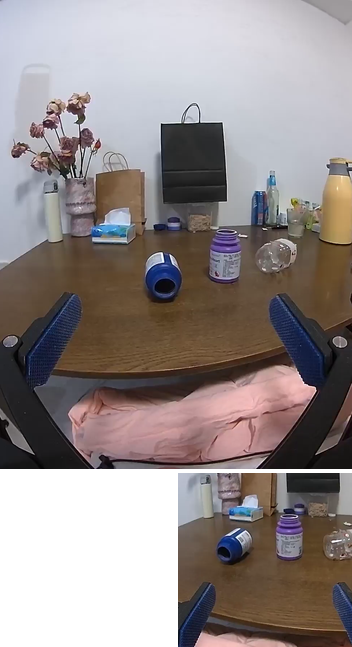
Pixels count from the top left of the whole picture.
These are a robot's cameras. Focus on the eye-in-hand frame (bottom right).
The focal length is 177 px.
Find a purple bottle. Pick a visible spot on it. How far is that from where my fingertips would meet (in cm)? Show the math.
Where the fingertips would meet: pixel (275, 583), depth ≈ 12.9 cm
Purple bottle: pixel (289, 538), depth ≈ 39.4 cm
Ahead = object depth − fingertip depth = 39.4 − 12.9 = 26.5 cm
Right of the fingertips ≈ 3.3 cm
Down from the fingertips ≈ -2.9 cm
Distance = √(ahead² + right² + down²) = √(26.5² + 3.3² + (-2.9)²) = 26.9 cm
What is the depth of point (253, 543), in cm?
52.1
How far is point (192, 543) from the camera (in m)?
0.537
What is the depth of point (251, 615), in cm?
24.0
